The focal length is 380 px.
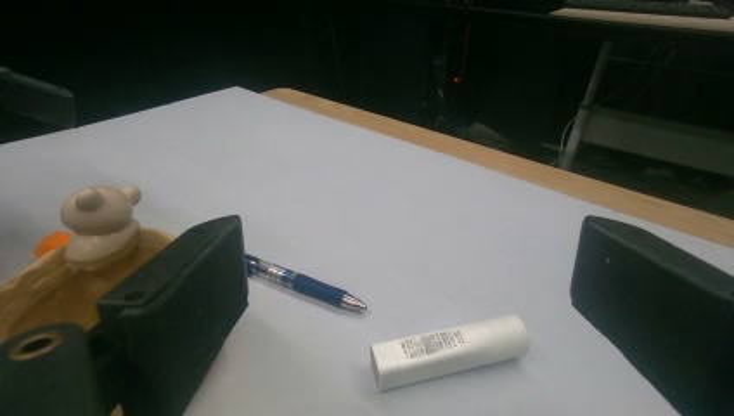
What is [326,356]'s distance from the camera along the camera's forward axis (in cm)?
22.4

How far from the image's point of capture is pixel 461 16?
109.1 cm

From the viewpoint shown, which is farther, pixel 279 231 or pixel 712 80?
pixel 712 80

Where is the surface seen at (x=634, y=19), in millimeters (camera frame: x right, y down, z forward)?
(749, -529, 1042)

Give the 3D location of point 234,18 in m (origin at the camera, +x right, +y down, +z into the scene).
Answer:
(-0.430, -0.622, 1.216)

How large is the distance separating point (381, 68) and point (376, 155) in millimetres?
1195

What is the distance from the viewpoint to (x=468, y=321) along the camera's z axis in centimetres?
24.7

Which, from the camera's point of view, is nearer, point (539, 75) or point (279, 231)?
point (279, 231)

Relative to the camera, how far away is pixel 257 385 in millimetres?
207

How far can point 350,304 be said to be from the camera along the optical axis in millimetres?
249

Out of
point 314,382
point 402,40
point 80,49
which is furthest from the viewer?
point 402,40

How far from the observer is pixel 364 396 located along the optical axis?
204 millimetres

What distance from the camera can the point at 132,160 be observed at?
41.7cm

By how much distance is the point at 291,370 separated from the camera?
0.709 feet

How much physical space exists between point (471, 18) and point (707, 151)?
3.336 feet

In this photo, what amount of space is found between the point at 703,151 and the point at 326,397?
1709mm

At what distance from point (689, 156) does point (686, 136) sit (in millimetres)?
83
